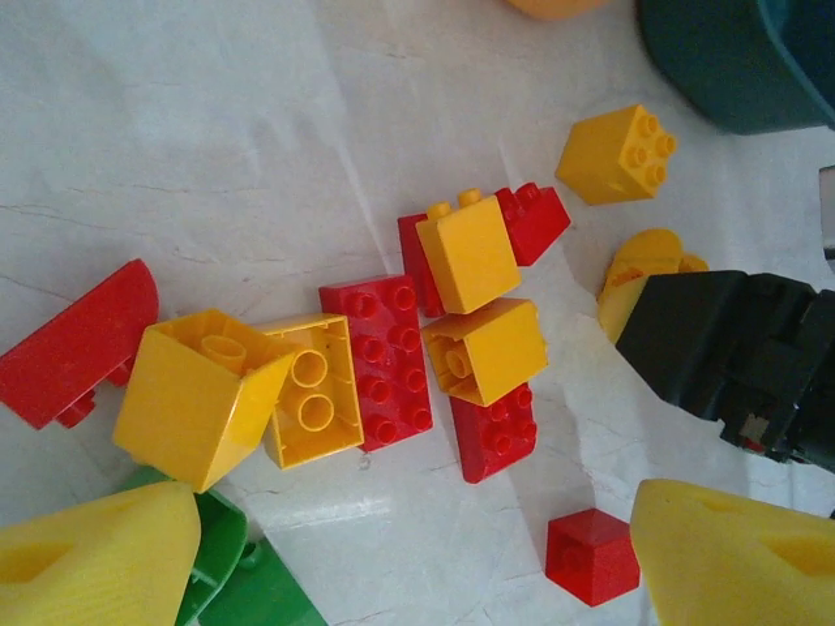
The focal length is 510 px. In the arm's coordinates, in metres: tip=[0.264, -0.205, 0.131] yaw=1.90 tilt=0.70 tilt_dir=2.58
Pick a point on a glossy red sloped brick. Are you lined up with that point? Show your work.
Glossy red sloped brick: at (497, 433)
Spot straight below the gripper: (268, 419)
Error right in the picture ≈ 0.103 m
Error up in the picture ≈ -0.021 m
Picture right, in the arm's axes = (cos(yaw), sin(yaw)) = (cos(1.90), sin(1.90)) = (-0.323, 0.946)
Picture up, in the arm's axes = (-sin(yaw), cos(yaw)) = (-0.946, -0.323)
Move = error right * picture right + error up * picture up = 0.103 * (-0.323, 0.946) + (-0.021) * (-0.946, -0.323) = (-0.013, 0.104) m
Target = tip + move = (0.264, -0.205) + (-0.013, 0.104) = (0.251, -0.101) m
Length of the move = sqrt((-0.013)^2 + 0.104^2) = 0.105 m
Lined up (within 0.02 m)? 0.105 >= 0.02, so no
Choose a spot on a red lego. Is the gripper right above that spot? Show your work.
Red lego: at (85, 346)
Spot straight below the gripper: (268, 419)
Error right in the picture ≈ -0.049 m
Error up in the picture ≈ 0.026 m
Picture right, in the arm's axes = (cos(yaw), sin(yaw)) = (cos(1.90), sin(1.90)) = (-0.323, 0.946)
Picture up, in the arm's axes = (-sin(yaw), cos(yaw)) = (-0.946, -0.323)
Move = error right * picture right + error up * picture up = -0.049 * (-0.323, 0.946) + 0.026 * (-0.946, -0.323) = (-0.009, -0.055) m
Target = tip + move = (0.264, -0.205) + (-0.009, -0.055) = (0.255, -0.260) m
Length of the move = sqrt((-0.009)^2 + (-0.055)^2) = 0.056 m
Lined up (within 0.02 m)? 0.056 >= 0.02, so no
